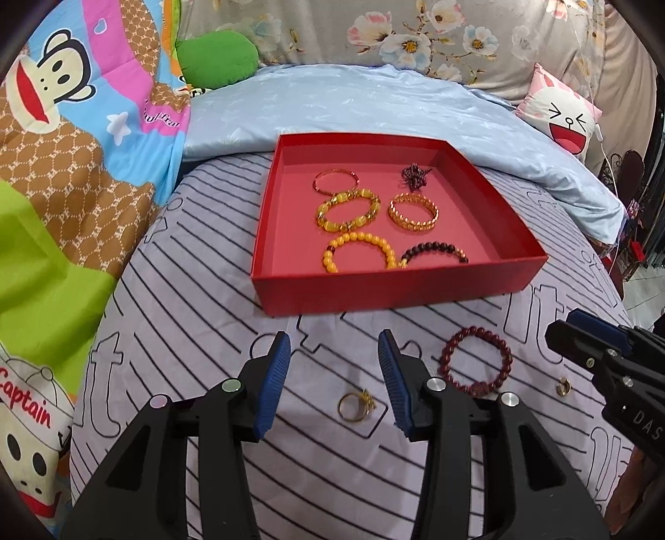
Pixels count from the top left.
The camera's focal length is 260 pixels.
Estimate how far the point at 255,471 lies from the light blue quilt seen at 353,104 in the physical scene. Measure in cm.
57.6 centimeters
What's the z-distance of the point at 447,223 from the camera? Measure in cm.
26.1 centimeters
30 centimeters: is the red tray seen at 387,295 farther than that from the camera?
nope
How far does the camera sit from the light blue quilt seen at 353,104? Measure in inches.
17.5 inches
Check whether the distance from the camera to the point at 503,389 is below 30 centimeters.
yep
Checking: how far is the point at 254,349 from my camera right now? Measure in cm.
17.0 centimeters
